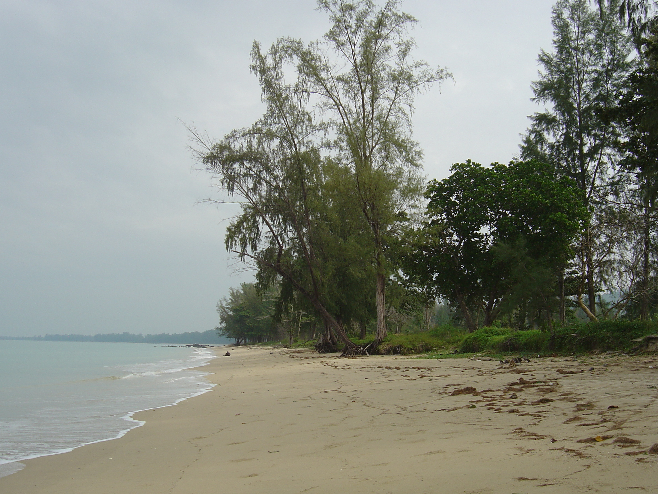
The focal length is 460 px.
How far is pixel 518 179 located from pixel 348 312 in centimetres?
1186

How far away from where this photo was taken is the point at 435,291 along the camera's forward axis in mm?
22564

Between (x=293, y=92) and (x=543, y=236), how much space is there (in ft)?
40.7

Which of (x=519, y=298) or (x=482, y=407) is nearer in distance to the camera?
(x=482, y=407)

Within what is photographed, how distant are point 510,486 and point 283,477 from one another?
146 centimetres

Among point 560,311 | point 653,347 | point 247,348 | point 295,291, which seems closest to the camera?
point 653,347

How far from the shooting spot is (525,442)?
3124mm

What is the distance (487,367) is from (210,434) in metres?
6.08

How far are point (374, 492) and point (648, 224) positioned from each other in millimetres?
13055

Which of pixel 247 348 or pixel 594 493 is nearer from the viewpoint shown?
pixel 594 493

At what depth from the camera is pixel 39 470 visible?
410 centimetres

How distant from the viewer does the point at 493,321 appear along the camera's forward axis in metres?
21.1

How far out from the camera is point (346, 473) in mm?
2948

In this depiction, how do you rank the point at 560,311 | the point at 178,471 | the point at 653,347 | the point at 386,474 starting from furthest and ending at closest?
the point at 560,311 → the point at 653,347 → the point at 178,471 → the point at 386,474

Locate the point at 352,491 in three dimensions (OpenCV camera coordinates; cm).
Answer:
(13, 137, 257)

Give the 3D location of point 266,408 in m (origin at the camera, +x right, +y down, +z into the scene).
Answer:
(-0.90, 2.31, 6.58)

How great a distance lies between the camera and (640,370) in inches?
248

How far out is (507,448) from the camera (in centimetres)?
304

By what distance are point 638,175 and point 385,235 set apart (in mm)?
9825

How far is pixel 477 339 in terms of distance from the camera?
46.5 feet

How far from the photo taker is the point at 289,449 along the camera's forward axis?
392 cm

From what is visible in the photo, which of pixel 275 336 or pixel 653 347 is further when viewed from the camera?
pixel 275 336

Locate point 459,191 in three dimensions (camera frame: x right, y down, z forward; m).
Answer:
(6.11, -2.59, 21.65)
